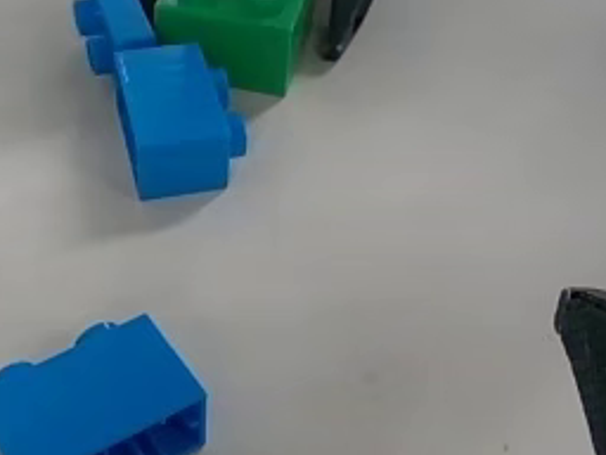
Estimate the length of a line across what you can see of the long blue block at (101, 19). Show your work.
Actual size: about 1.6 cm
Edges: (80, 30), (140, 2)
Apparent size = sqrt((140 - 80)^2 + (30 - 2)^2) = 66 px
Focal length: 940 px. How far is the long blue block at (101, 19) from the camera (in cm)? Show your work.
Distance from the camera = focal length * actual size / apparent size = 940 * 1.6 / 66 = 22.8 cm
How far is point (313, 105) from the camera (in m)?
0.214
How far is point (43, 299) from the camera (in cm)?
17.8
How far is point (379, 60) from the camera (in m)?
0.223
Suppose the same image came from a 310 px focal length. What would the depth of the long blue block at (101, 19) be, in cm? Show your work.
Distance from the camera = focal length * actual size / apparent size = 310 * 1.6 / 66 = 7.5 cm
